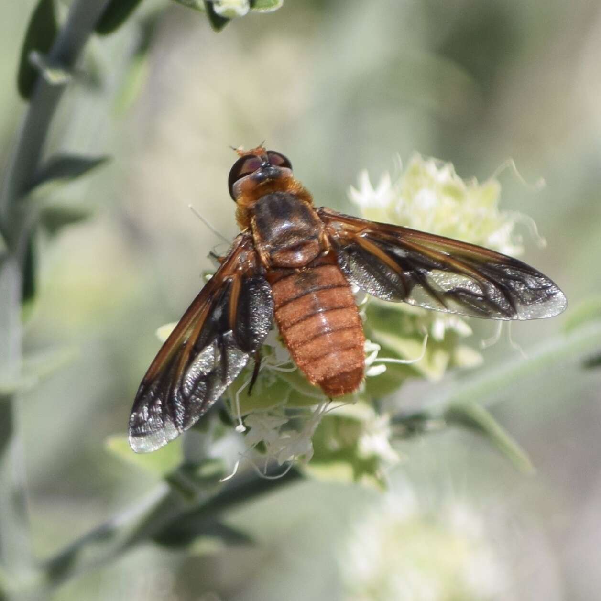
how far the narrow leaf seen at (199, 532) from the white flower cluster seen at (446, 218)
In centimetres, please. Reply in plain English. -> In the real scene, the narrow leaf seen at (199, 532) and the white flower cluster seen at (446, 218) are separated by 2.5 centimetres, point to point.
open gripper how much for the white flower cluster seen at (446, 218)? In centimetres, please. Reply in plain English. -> A gripper closing on the white flower cluster seen at (446, 218) needs an opening of about 1.0 centimetres.
